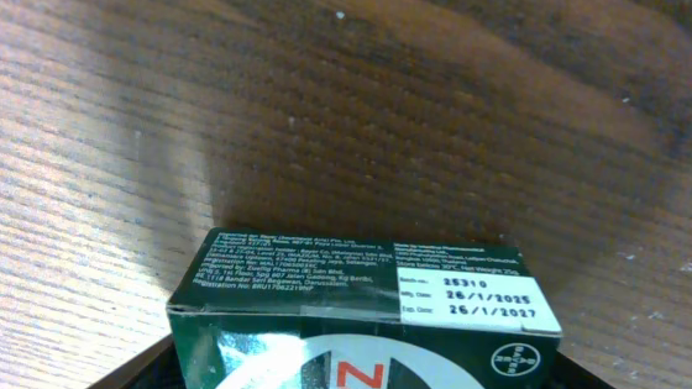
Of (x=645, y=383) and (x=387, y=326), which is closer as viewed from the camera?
(x=387, y=326)

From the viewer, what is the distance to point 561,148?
0.241 feet

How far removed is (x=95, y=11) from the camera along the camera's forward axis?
6.7 centimetres

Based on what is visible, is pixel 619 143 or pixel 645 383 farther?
pixel 645 383

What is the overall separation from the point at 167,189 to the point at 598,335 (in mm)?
102

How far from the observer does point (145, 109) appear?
7.4cm

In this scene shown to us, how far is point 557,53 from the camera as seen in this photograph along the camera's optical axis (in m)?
0.066

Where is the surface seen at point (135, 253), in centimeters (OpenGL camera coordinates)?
(-4.8, -1.3, -8.9)

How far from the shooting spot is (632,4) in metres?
0.063

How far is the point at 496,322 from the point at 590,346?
1.92 inches

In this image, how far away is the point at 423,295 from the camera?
2.68 inches

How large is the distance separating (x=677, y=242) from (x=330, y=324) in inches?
2.85

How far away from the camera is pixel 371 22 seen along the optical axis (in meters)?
0.066

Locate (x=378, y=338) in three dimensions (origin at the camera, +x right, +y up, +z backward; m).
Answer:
(0.005, -0.023, -0.064)

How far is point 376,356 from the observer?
0.065m

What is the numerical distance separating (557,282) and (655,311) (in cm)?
2.4

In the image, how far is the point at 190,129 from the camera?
0.075 meters

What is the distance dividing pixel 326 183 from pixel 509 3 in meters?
0.043

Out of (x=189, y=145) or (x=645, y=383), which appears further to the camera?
(x=645, y=383)

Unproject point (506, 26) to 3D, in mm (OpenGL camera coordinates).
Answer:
(26, 27, -65)
